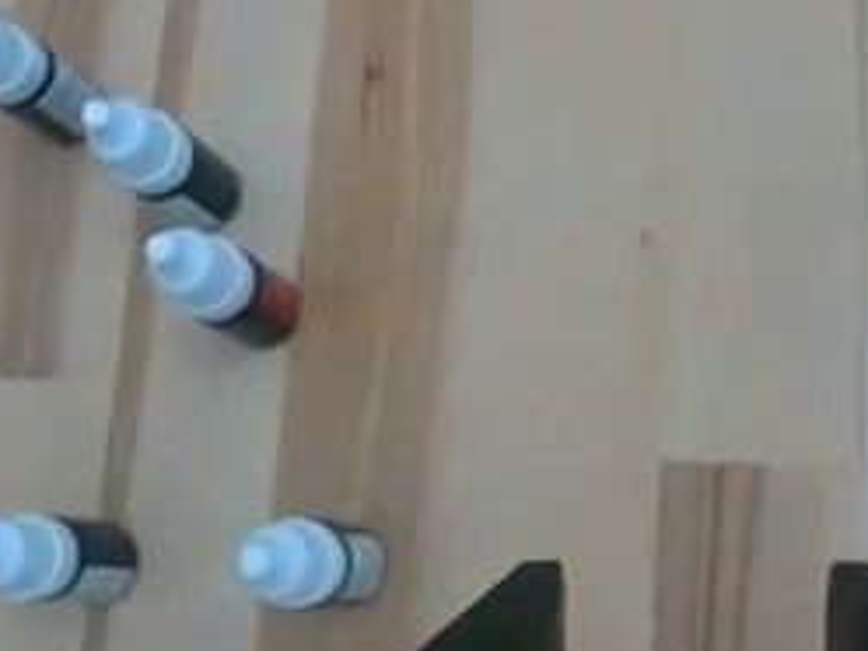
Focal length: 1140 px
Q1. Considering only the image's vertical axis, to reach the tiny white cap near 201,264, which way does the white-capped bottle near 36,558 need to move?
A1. up

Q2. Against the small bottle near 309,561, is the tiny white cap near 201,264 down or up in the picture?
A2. up

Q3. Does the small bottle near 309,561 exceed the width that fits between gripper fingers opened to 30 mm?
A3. no

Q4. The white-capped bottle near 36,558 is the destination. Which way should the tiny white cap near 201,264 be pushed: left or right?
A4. left

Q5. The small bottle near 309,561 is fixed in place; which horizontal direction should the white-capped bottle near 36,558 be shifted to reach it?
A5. right

